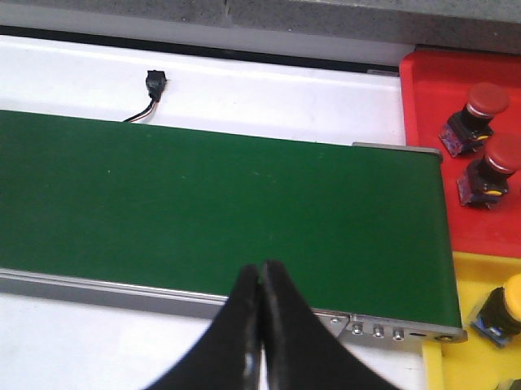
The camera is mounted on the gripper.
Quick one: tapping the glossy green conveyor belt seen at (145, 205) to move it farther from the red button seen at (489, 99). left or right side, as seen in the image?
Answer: right
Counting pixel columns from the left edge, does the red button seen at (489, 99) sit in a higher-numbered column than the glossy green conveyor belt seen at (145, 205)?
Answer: yes
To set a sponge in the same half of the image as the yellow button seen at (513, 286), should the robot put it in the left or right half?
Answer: right
